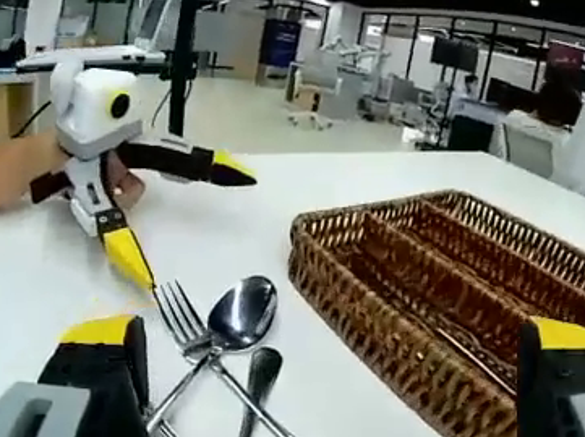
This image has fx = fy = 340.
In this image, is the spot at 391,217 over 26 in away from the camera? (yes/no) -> No
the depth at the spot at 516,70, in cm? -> 398.4 cm
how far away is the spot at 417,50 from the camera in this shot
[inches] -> 185.3 in
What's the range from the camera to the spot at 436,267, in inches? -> 10.0 in
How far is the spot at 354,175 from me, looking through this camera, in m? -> 0.548 m
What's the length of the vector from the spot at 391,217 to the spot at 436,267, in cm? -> 10.0 cm
